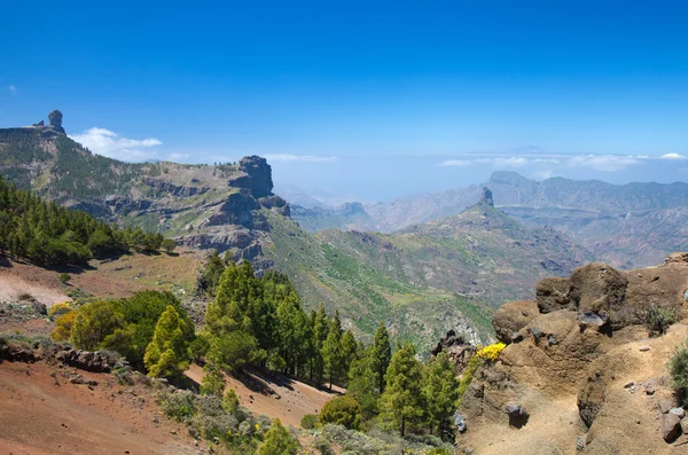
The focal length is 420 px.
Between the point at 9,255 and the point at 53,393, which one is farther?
the point at 9,255

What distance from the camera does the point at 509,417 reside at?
2123cm

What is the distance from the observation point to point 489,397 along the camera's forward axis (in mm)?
22672

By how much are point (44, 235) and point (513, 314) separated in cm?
8239

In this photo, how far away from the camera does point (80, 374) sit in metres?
26.9

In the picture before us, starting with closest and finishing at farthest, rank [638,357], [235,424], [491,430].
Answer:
[638,357]
[491,430]
[235,424]

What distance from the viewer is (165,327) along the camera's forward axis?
36.6m

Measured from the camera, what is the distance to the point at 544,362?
21.3 metres

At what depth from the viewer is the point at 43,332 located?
122ft

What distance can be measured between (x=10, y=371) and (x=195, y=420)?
10.8m

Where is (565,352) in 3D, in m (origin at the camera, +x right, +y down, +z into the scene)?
(11.02, 6.20, 20.62)

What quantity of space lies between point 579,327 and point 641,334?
2541 mm

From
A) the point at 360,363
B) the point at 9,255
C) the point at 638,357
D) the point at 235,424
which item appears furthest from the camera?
the point at 9,255

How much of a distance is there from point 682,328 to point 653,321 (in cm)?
192

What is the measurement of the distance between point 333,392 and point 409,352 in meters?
25.5

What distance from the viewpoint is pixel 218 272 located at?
79000 millimetres

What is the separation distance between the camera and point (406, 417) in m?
38.8

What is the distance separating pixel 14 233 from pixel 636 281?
89.4 metres

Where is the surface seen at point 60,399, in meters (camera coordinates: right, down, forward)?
(-15.92, 9.65, 23.31)

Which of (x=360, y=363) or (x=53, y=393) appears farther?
(x=360, y=363)

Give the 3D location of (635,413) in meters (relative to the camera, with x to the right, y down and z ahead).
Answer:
(10.41, 6.63, 14.82)

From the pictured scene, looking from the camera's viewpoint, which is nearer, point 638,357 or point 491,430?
point 638,357

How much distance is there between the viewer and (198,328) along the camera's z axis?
60.5 meters
